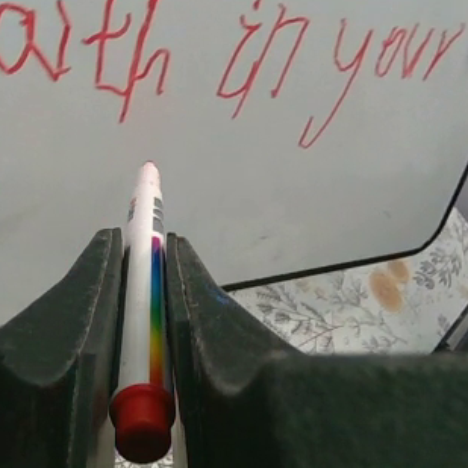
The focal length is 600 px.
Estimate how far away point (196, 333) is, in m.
0.085
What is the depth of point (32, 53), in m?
0.238
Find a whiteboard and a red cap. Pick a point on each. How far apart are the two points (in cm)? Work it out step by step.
Whiteboard: pixel (38, 0), depth ≈ 22.9 cm
Red cap: pixel (143, 409), depth ≈ 8.8 cm
Gap in the image plane ≈ 11.0 cm
Depth gap = 22.9 − 8.8 = 14.1 cm
Total distance = √(gap in the image plane² + depth gap²) = √(11.0² + 14.1²) = 17.9 cm
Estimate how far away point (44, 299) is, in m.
0.099
